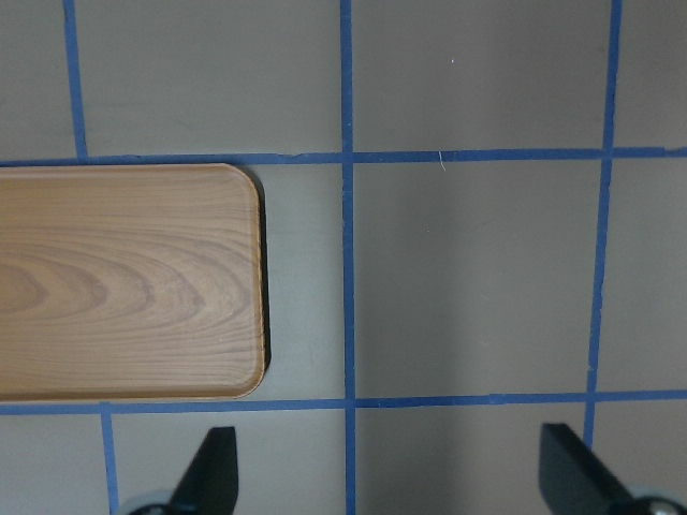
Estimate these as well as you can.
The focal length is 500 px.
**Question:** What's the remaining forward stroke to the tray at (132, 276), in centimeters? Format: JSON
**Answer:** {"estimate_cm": 31.3}

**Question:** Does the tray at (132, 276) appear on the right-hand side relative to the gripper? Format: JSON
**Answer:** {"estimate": false}

